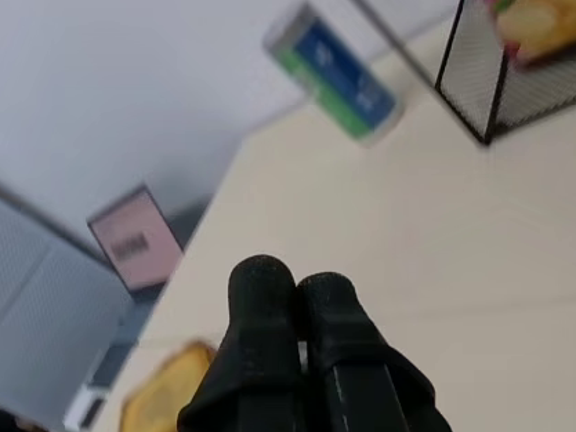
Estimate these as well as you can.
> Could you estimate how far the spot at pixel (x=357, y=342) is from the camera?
7.5 centimeters
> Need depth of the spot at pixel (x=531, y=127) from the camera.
40.1 centimeters
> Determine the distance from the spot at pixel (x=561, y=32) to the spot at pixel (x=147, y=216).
82.4 centimeters
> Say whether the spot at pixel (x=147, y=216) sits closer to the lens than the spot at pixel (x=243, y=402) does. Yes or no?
no
